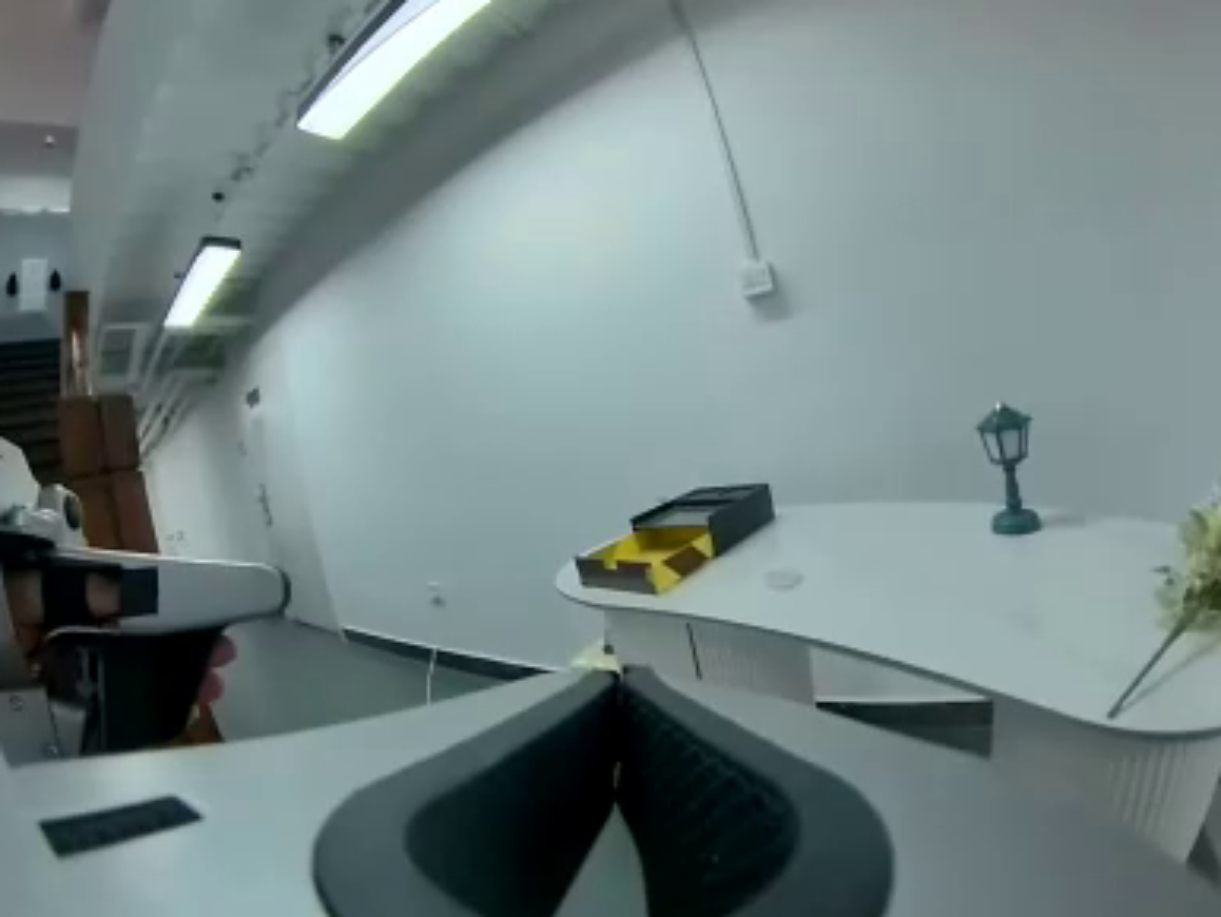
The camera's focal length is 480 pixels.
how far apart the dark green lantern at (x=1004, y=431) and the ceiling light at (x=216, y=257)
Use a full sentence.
The distance of the dark green lantern at (x=1004, y=431) from the ceiling light at (x=216, y=257) is about 310.3 cm.
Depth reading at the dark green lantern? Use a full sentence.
Seen from the camera, the dark green lantern lies at a depth of 58.3 cm.
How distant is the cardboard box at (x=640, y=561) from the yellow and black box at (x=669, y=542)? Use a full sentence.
The yellow and black box at (x=669, y=542) and the cardboard box at (x=640, y=561) are 7.0 cm apart.
